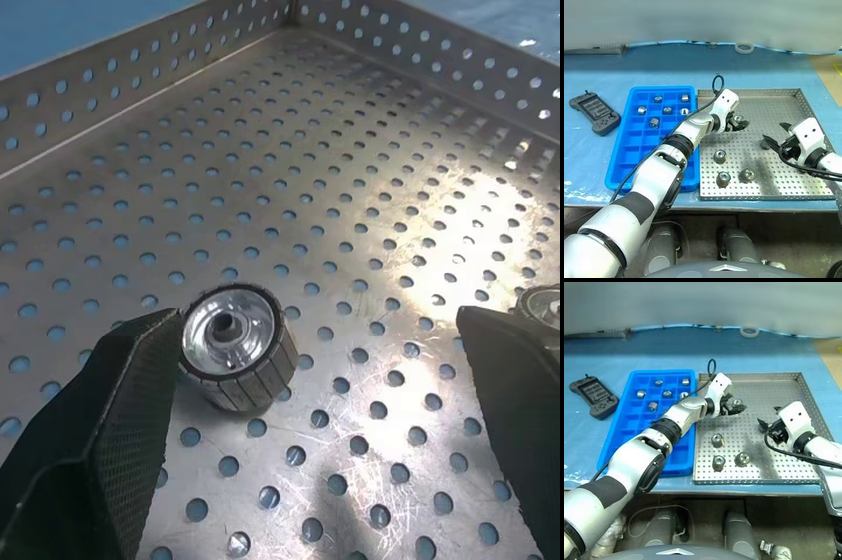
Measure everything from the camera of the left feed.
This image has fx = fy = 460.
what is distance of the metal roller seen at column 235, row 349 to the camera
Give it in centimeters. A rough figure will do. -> Approx. 14 centimeters
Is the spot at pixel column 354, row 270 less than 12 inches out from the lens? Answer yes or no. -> Yes
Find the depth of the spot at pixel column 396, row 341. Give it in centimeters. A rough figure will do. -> Approx. 18 centimeters
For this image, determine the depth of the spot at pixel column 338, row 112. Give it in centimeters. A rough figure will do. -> Approx. 28 centimeters
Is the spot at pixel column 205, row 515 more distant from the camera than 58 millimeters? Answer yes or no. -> Yes
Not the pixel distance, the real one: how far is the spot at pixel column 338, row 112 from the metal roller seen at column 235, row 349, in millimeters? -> Approx. 192 millimeters
